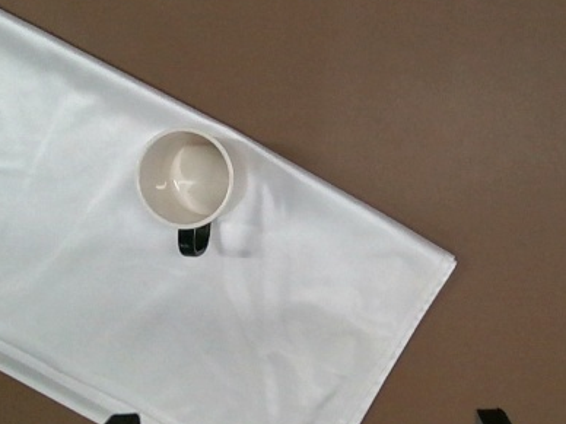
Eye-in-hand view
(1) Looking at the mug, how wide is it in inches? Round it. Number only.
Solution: 4
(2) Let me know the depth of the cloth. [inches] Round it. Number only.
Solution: 24
